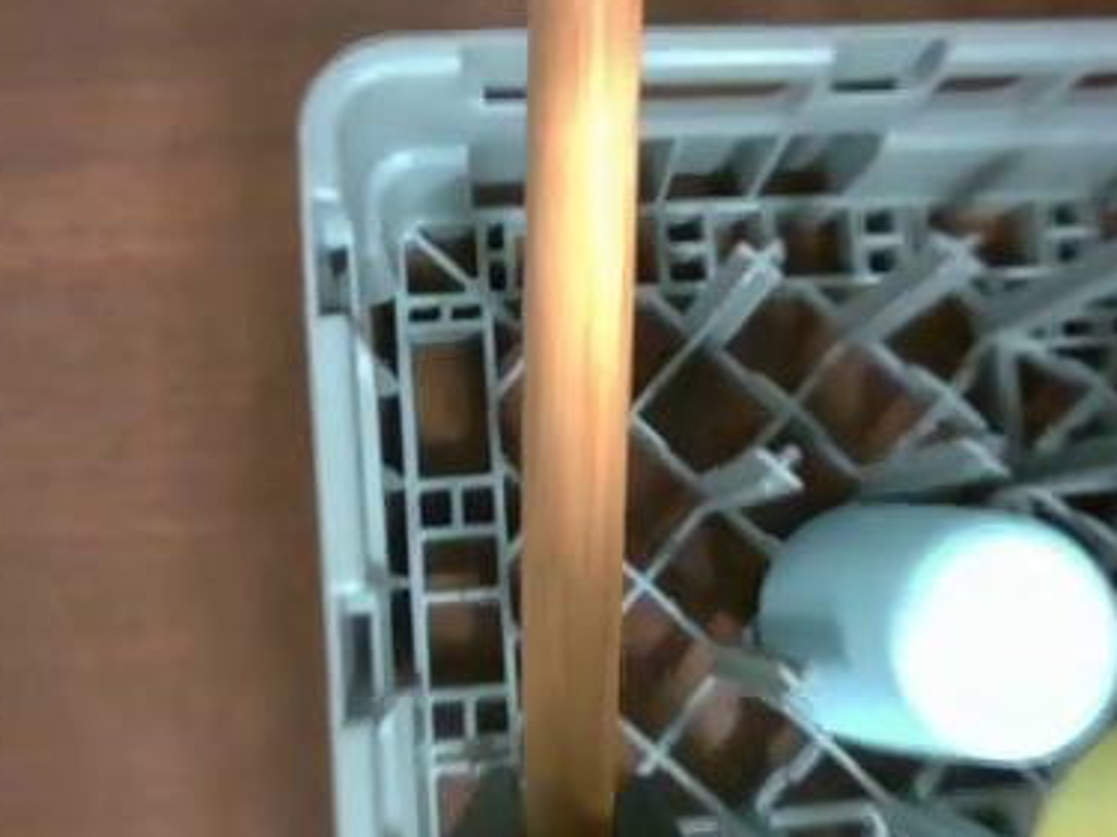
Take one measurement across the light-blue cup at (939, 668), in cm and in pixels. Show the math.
True size ≈ 6.0 cm
Edge pixels: (931, 756), (956, 507)
Size in pixels = √((956 - 931)² + (756 - 507)²) = 250 px
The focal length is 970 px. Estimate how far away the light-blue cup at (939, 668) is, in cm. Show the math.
Depth = focal length · true size / size in pixels = 970 · 6.0 / 250 = 23.3 cm
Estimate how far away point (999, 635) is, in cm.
22.5
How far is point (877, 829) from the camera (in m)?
0.311
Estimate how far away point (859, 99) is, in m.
0.274
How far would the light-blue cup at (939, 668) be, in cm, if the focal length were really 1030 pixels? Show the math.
Depth = focal length · true size / size in pixels = 1030 · 6.0 / 250 = 24.7 cm
